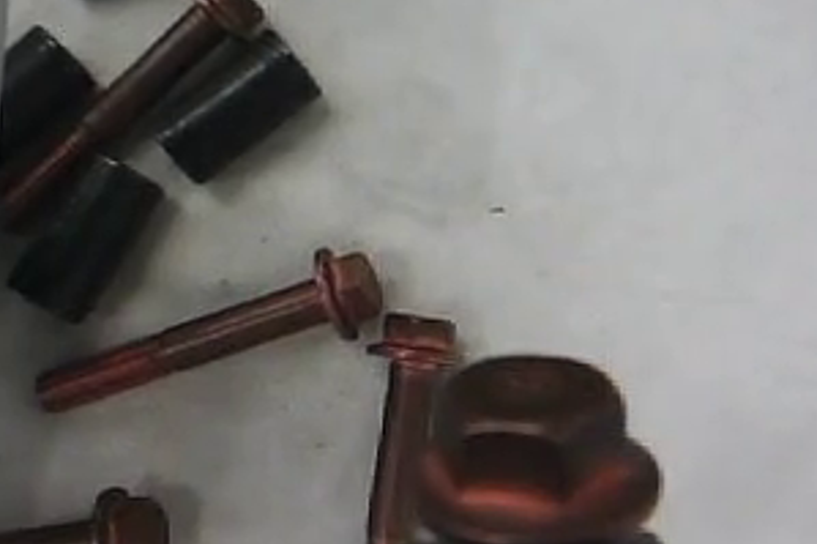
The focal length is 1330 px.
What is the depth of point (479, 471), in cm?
9.7
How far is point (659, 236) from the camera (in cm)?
25.6
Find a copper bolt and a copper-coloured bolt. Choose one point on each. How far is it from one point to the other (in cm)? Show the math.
Copper bolt: at (342, 299), depth: about 25.0 cm
Copper-coloured bolt: at (422, 348), depth: about 25.0 cm
Gap in the image plane: about 1.8 cm
Depth gap = 25.0 - 25.0 = 0.0 cm
Straight-line distance = sqrt(gap in the image plane^2 + depth gap^2) = sqrt(1.8^2 + 0.0^2) = 1.8 cm
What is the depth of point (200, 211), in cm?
26.1
